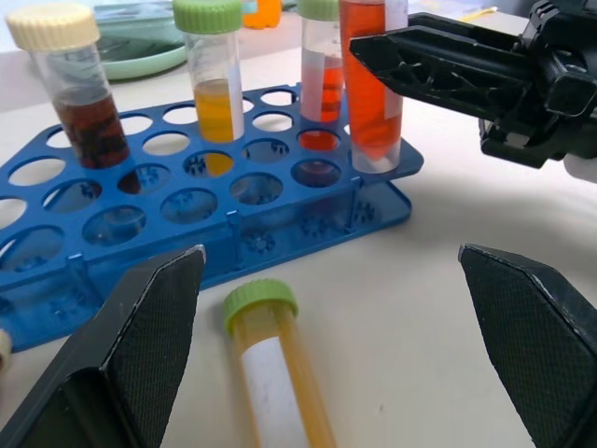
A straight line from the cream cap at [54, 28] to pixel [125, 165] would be 2.9 inches long.
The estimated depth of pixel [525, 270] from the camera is 2.9 inches.
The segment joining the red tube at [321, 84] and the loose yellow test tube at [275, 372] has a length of 6.8 inches.
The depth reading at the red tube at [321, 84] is 9.1 inches.
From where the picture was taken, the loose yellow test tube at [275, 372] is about 5.7 inches away.
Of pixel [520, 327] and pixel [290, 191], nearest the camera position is pixel [520, 327].
